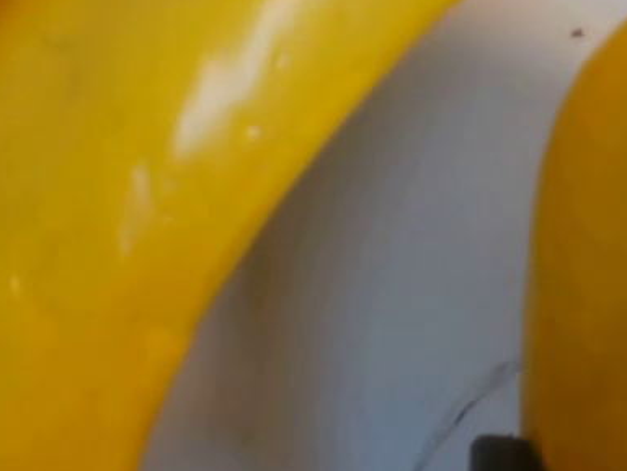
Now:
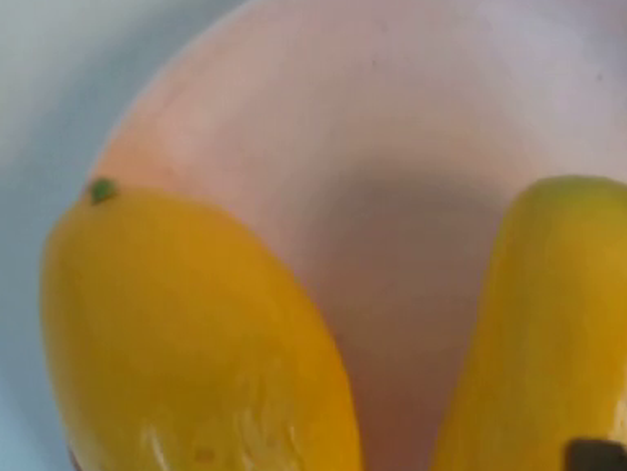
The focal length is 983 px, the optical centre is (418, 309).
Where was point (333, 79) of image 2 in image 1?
out of view
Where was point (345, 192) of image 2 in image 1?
out of view
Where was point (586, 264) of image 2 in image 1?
out of view
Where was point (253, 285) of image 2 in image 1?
out of view
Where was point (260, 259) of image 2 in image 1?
out of view
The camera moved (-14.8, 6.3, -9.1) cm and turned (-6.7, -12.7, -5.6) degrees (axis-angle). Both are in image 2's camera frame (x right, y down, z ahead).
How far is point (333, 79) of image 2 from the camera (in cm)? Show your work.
Match in image 1: out of view, so can't triangulate
Estimated depth ≈ 22.8 cm
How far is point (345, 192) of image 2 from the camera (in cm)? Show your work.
Match in image 1: out of view, so can't triangulate
Estimated depth ≈ 23.7 cm
